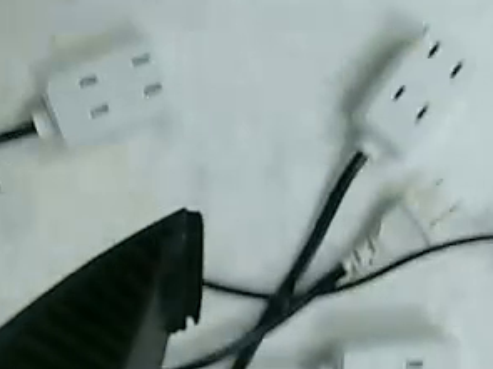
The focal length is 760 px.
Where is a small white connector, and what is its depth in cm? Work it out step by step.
Location: (408, 104)
Opposite edges: (370, 153), (454, 45)
Size in pixels = sqrt((454 - 370)**2 + (153 - 45)**2) = 137 px
True size ~ 5.7 cm
Depth = focal length * true size / size in pixels = 760 * 5.7 / 137 = 31.6 cm
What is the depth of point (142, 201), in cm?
31.6
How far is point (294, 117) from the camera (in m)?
0.324
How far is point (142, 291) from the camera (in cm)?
10.8
